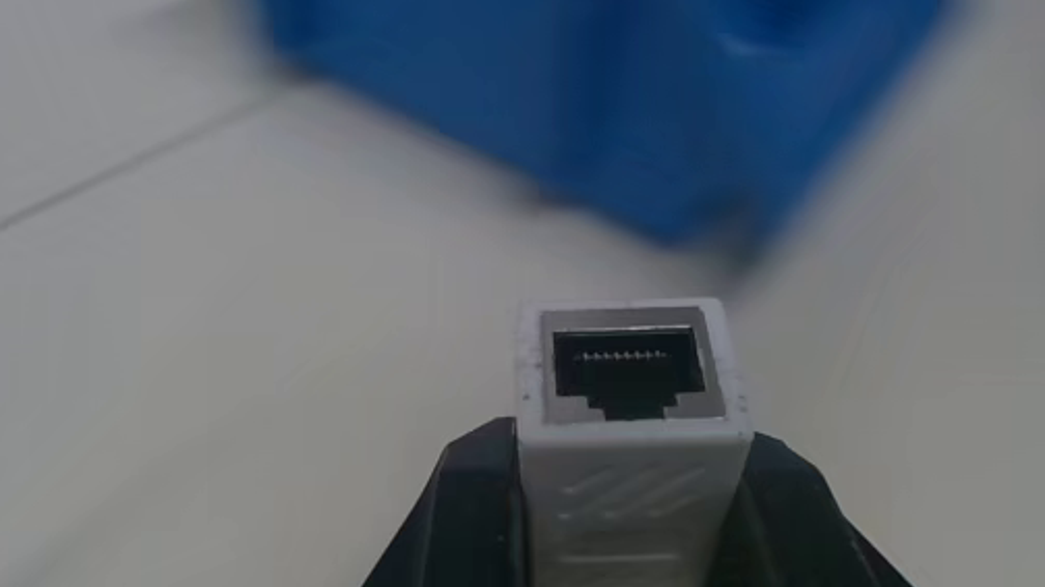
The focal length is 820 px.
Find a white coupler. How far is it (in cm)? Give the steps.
Location: (629, 438)
Opposite edges: (519, 457), (745, 457)
Size in the image = 745 - 519 = 226 px
Real size: about 2.0 cm
Distance = focal length * real size / size in the image = 820 * 2.0 / 226 = 7.3 cm
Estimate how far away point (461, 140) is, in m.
0.20
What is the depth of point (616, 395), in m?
0.08
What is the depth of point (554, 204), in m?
0.20
